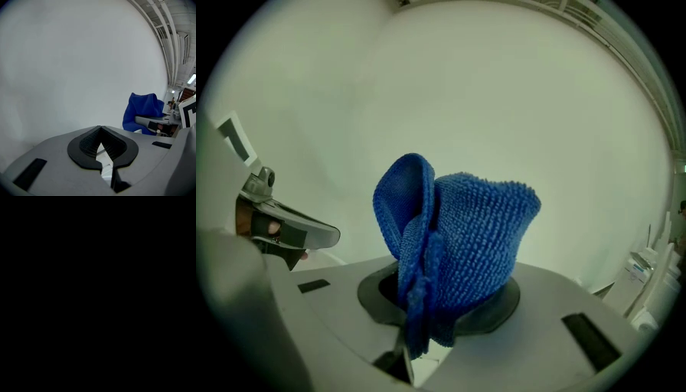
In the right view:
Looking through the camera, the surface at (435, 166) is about 39.1 cm away.
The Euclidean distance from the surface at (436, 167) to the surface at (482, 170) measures 15.9 cm.
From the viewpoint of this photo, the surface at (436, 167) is 39.2 cm away.
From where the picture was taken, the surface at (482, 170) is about 39.1 cm away.
